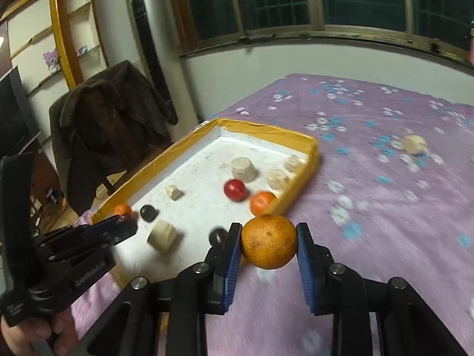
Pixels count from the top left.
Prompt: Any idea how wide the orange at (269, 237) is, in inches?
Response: 1.1

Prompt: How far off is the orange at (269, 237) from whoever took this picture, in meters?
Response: 0.095

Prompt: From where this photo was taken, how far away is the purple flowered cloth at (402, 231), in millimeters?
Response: 199

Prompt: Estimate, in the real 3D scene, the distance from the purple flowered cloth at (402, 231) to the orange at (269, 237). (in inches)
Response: 7.5

